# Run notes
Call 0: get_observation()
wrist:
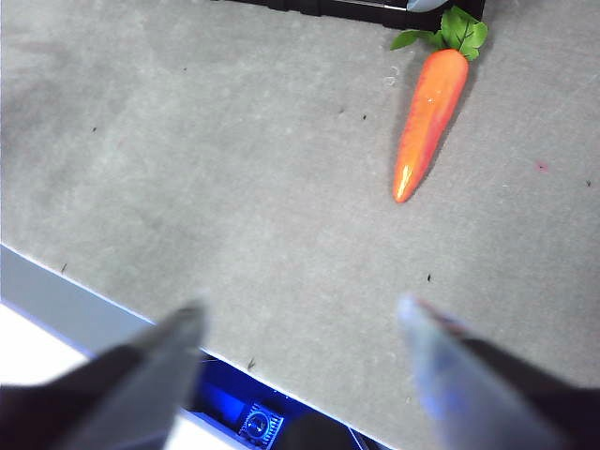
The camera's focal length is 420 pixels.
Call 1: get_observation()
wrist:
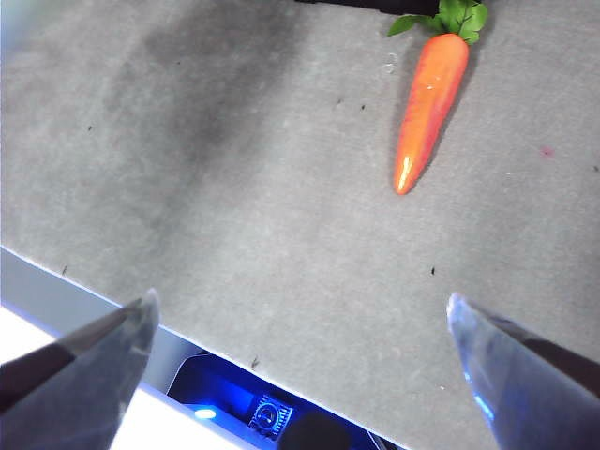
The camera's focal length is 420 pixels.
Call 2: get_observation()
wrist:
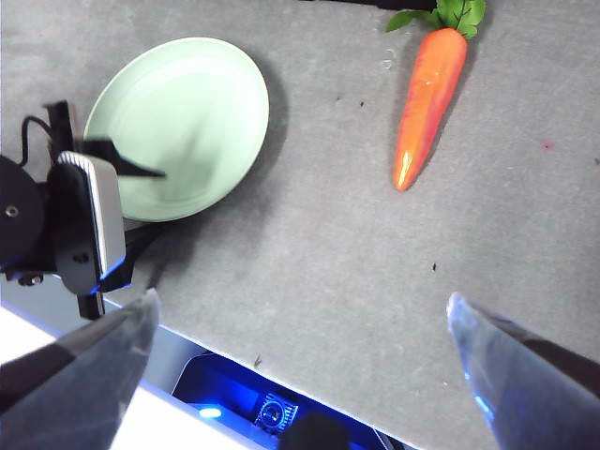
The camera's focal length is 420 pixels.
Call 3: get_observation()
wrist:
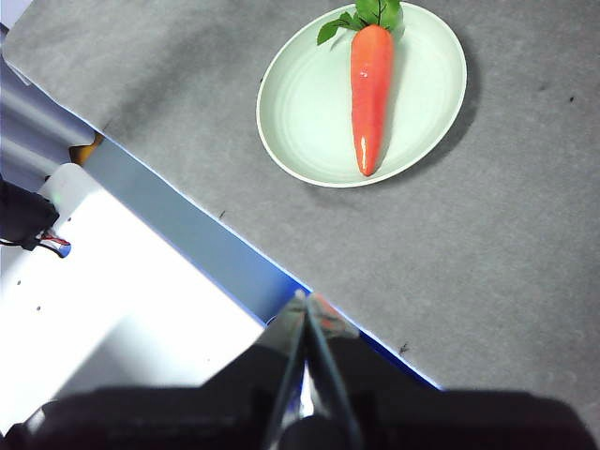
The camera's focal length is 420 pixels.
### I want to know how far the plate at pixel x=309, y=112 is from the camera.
16.9 inches

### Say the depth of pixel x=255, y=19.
19.7 inches

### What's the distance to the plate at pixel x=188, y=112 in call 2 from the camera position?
17.2 inches

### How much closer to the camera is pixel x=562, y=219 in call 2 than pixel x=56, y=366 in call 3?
5.0 inches

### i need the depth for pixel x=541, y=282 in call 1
12.3 inches

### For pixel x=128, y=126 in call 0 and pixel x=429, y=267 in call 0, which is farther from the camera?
pixel x=128, y=126 in call 0

